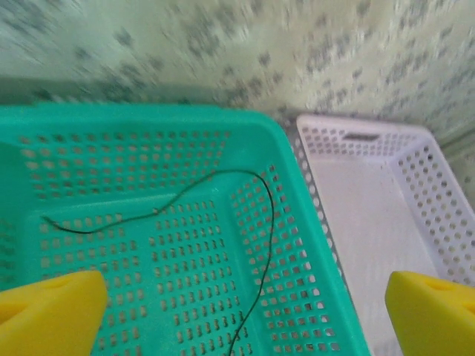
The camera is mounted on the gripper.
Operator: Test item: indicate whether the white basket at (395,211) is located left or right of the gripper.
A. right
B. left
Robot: A.
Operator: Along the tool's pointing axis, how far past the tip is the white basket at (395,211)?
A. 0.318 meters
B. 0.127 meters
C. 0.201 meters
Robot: A.
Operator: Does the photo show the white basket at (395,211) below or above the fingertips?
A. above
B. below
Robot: A.
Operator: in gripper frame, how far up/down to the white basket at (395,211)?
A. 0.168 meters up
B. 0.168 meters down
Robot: B.
